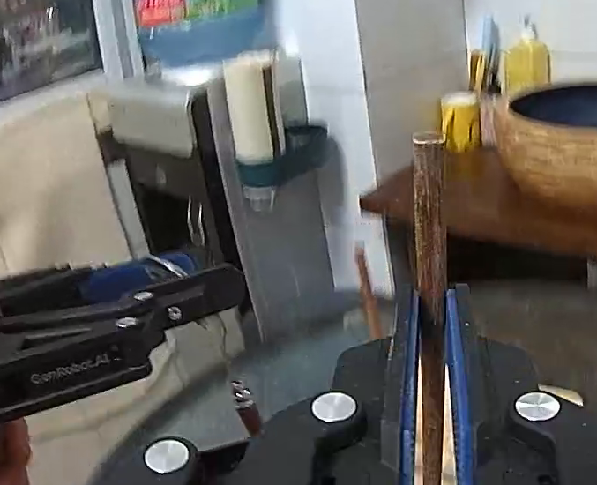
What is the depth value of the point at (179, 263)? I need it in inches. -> 10.7
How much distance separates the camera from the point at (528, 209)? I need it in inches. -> 33.0
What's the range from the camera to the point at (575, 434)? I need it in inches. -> 2.7
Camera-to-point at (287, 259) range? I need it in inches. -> 46.0
